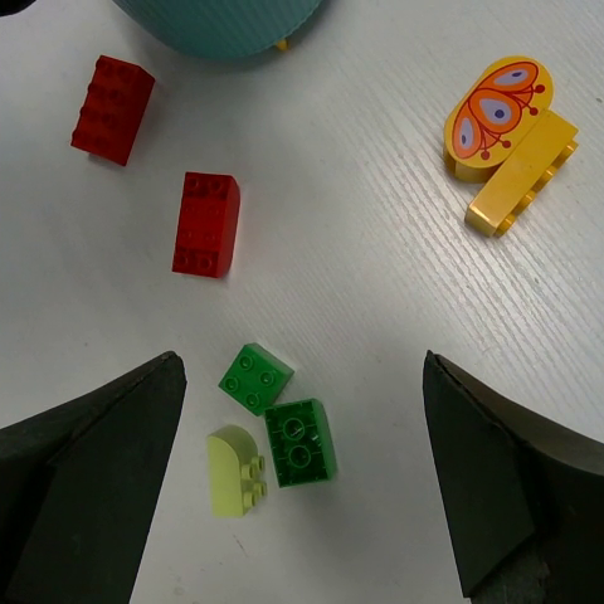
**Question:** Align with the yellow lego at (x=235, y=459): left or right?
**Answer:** Looks like left.

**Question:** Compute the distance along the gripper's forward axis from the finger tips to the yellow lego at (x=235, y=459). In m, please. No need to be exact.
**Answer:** Roughly 0.03 m ahead of the tips.

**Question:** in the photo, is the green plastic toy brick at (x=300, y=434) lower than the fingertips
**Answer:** Yes.

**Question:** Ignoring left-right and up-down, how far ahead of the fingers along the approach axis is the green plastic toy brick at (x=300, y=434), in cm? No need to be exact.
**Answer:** 4 cm along the approach axis.

